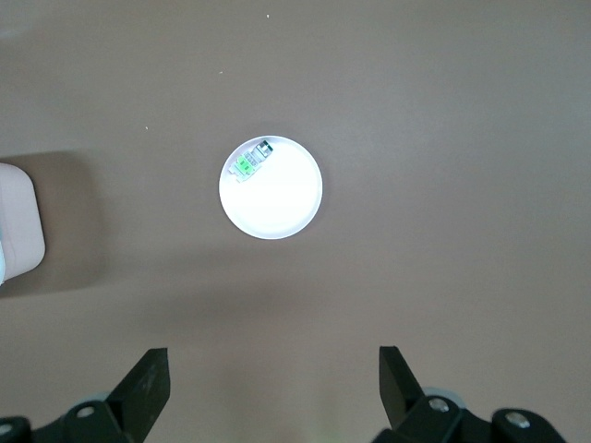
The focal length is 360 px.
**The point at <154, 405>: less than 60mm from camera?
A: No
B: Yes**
A

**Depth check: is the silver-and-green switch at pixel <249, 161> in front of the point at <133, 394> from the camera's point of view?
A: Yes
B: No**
B

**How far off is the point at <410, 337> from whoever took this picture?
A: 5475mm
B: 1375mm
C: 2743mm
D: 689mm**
D

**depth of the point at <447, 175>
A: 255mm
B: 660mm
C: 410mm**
B

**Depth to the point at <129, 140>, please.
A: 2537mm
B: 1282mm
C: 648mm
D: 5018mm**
C

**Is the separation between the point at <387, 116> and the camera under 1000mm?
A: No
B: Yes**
B

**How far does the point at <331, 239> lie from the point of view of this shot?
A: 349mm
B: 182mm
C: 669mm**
C

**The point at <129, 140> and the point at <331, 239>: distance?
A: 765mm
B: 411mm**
B

